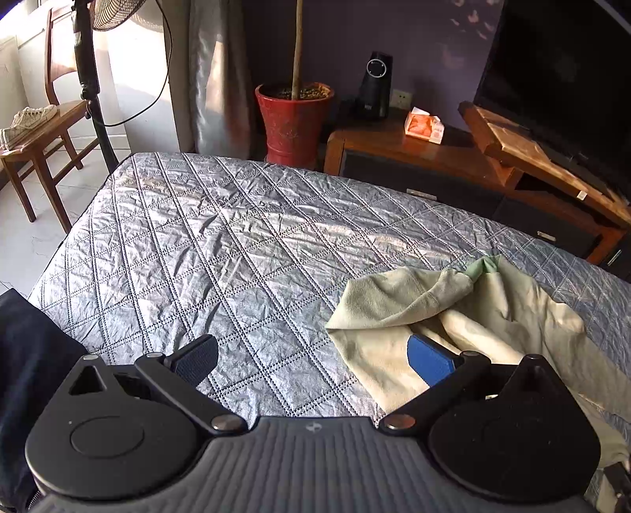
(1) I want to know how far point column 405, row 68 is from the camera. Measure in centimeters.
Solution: Close to 91.3 centimeters.
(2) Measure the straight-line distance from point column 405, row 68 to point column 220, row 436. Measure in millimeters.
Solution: Just about 1239 millimeters.
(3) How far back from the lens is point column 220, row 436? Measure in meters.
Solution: Roughly 0.058 meters.
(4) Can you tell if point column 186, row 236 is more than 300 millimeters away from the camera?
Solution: yes
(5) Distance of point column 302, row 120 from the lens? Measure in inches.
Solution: About 30.6 inches.
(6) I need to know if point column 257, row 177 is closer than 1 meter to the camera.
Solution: yes
